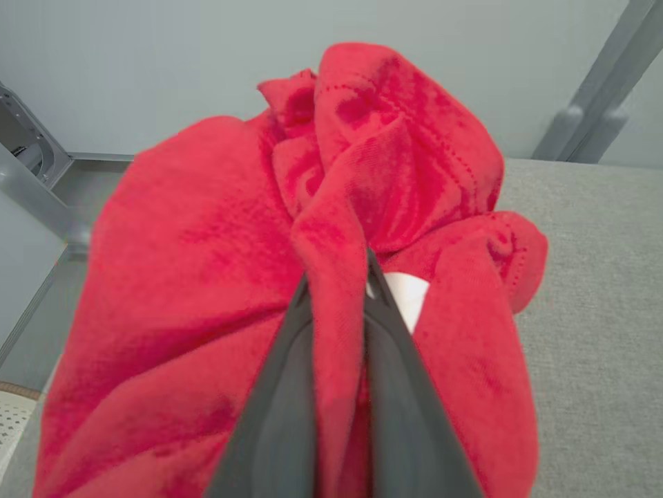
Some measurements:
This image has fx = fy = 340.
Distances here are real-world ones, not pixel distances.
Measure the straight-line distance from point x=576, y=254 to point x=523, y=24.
around 0.350 m

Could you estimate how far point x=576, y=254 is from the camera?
around 0.211 m

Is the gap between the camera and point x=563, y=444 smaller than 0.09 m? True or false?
false

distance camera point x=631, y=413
around 0.162 m

